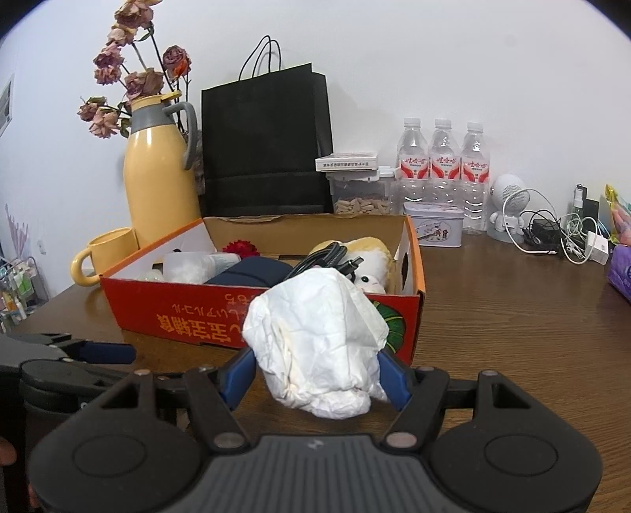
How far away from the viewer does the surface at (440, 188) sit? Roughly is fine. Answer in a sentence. In camera coordinates, the surface at (440, 188) has a depth of 502 mm.
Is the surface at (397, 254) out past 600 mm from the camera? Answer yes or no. no
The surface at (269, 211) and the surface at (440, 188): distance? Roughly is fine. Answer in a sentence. A straight line from the surface at (269, 211) to the surface at (440, 188) would be 333 mm long.
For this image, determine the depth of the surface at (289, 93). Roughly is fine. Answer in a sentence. The depth of the surface at (289, 93) is 436 mm.
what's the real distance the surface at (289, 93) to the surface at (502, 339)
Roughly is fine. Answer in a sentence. As the crow flies, the surface at (289, 93) to the surface at (502, 339) is 492 mm.
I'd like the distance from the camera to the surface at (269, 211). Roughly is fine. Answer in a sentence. Relative to the camera, the surface at (269, 211) sits at a depth of 548 mm.
